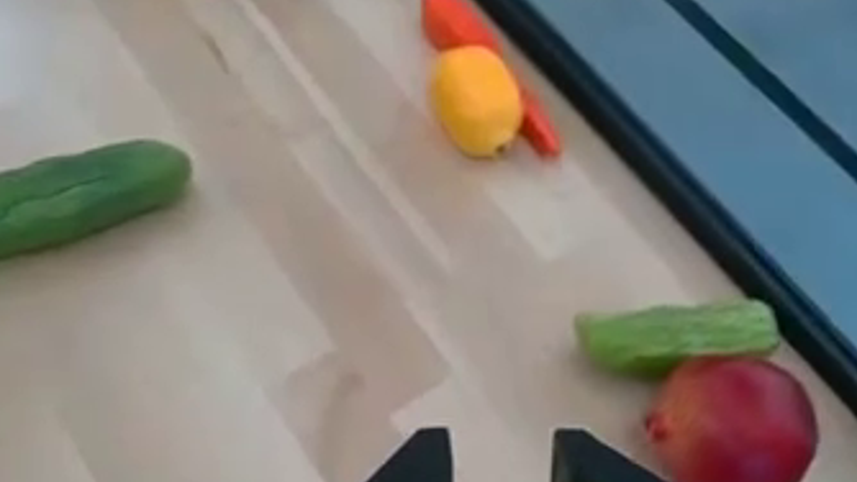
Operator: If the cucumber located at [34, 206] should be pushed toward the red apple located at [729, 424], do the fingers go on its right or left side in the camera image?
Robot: Left.
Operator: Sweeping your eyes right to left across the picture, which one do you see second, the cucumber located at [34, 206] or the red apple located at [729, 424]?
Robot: The cucumber.
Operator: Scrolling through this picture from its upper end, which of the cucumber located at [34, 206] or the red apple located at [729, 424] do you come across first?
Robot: The cucumber.
